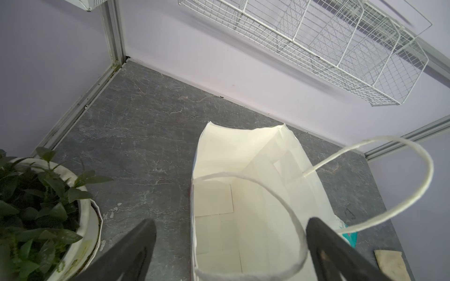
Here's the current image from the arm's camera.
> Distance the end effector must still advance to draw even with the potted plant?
Approx. 59 mm.
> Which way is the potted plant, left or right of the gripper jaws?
Left.
